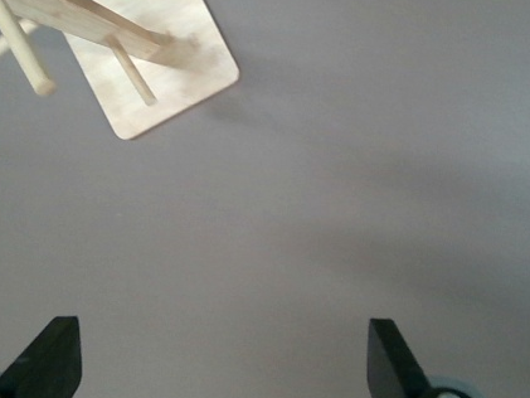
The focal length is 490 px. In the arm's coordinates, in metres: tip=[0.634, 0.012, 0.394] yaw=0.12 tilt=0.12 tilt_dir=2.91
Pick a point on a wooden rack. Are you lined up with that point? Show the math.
Wooden rack: at (98, 42)
Spot straight below the gripper: (284, 197)
Error right in the picture ~ -0.152 m
Error up in the picture ~ 0.154 m
Picture right, in the arm's axes = (cos(yaw), sin(yaw)) = (cos(0.12), sin(0.12)) = (0.993, 0.120)
Picture up, in the arm's axes = (-sin(yaw), cos(yaw)) = (-0.120, 0.993)
Move = error right * picture right + error up * picture up = -0.152 * (0.993, 0.120) + 0.154 * (-0.120, 0.993) = (-0.169, 0.135) m
Goal = tip + move = (0.634, 0.012) + (-0.169, 0.135) = (0.465, 0.147) m
Length of the move = sqrt((-0.169)**2 + 0.135**2) = 0.216 m
Lined up (within 0.02 m)? 0.216 >= 0.02, so no
